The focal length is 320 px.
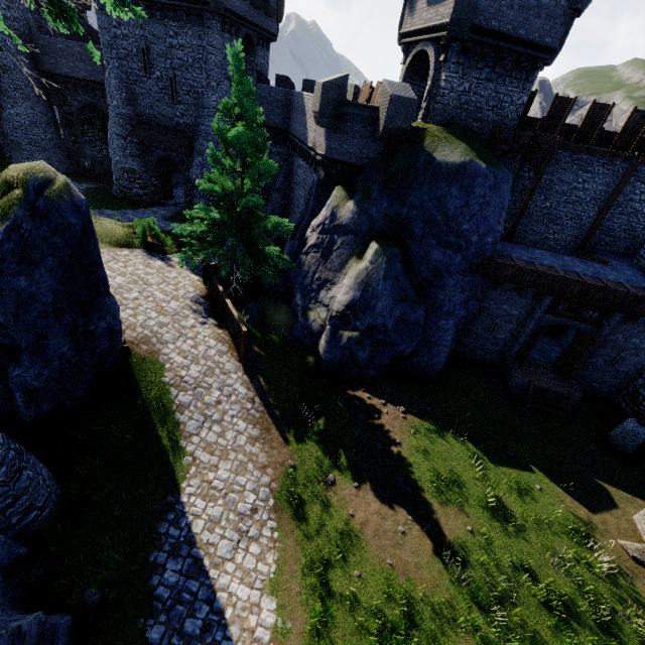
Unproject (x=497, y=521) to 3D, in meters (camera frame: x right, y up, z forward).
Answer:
(5.93, -6.75, 10.94)

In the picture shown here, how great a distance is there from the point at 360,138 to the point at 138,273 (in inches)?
503

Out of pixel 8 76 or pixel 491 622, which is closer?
pixel 491 622

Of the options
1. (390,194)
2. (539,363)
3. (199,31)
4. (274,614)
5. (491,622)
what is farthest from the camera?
(199,31)

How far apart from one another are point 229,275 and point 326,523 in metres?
14.2

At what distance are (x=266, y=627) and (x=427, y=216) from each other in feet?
51.4

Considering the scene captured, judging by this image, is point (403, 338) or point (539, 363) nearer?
point (403, 338)

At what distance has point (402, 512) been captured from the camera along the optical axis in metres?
10.9

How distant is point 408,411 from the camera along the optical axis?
47.1 feet

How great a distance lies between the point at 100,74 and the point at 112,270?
2555 cm

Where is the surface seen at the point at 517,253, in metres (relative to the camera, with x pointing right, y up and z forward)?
(9.93, 3.52, 16.42)

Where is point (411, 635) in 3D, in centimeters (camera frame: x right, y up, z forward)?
(230, -807, 831)

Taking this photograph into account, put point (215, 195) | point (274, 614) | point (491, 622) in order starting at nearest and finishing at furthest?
point (274, 614) → point (491, 622) → point (215, 195)

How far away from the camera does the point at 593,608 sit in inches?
359

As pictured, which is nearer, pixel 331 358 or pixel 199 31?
pixel 331 358

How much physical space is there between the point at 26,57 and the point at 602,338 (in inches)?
1894

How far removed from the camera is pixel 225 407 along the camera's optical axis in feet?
39.9

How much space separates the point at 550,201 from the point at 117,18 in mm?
32623

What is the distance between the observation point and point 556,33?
563 inches

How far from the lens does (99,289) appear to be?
9.43 meters

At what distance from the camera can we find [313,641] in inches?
315

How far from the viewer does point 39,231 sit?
6.10 meters

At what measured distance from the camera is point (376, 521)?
1054cm
